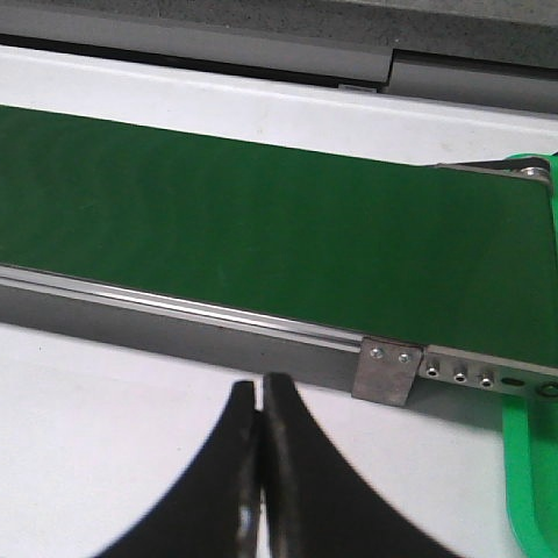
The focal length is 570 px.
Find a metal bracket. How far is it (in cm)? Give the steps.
Position in the image: (388, 363)
Edges: (357, 366), (414, 377)
Size in pixels = √((414 - 357)² + (377 - 366)²) = 58 px
True size ≈ 3.3 cm
Depth = focal length × true size / size in pixels = 570 × 3.3 / 58 = 32.4 cm
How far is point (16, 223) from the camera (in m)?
0.367
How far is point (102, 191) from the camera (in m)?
0.386
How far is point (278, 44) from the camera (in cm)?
56.3
